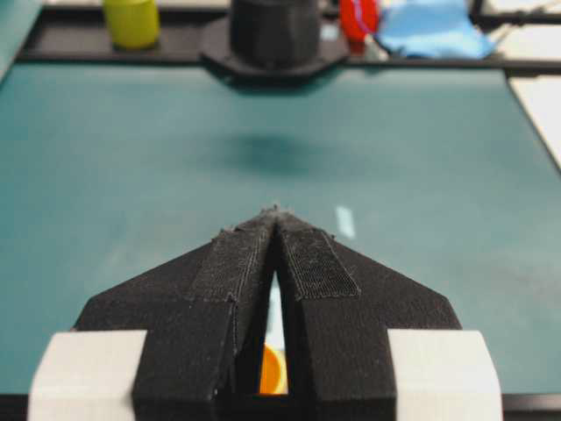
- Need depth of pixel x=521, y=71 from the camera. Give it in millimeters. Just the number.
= 861
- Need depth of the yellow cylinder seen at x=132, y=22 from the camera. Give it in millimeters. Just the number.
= 837
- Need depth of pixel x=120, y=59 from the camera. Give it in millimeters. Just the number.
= 813
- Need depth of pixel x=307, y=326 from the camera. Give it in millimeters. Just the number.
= 64
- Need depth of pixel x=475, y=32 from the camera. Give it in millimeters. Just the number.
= 919
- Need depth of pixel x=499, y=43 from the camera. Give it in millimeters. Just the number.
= 954
